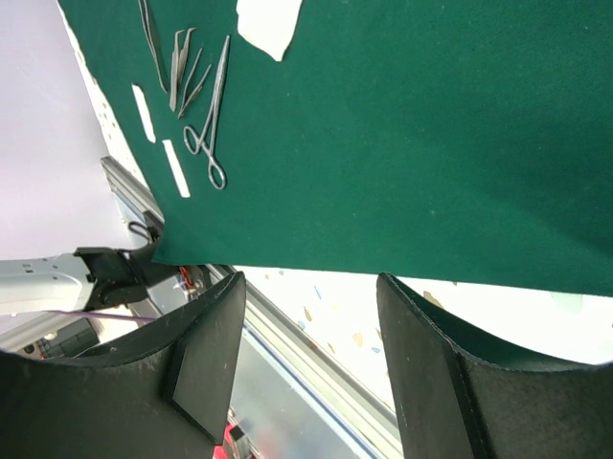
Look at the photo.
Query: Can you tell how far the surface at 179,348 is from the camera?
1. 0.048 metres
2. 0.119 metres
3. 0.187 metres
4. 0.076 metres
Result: 4.
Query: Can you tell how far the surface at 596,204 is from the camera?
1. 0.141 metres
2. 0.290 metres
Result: 1.
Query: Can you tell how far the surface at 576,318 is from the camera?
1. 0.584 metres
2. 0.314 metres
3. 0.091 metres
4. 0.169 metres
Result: 4.
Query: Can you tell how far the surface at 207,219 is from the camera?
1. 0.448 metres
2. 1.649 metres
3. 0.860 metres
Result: 1.
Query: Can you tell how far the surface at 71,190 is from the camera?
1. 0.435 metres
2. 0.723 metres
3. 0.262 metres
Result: 2.
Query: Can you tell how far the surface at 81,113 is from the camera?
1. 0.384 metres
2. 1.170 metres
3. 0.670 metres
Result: 3.
